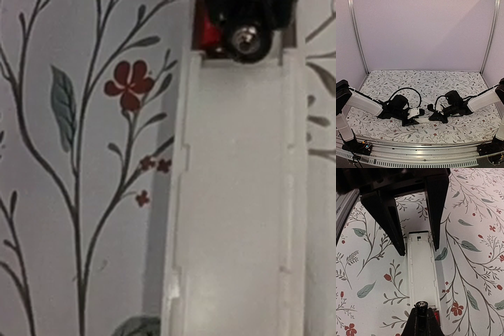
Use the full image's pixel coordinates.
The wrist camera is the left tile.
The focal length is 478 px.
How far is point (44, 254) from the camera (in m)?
0.12
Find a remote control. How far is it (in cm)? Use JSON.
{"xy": [231, 240], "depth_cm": 9.3}
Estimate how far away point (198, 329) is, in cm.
8.8
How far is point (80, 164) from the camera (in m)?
0.13
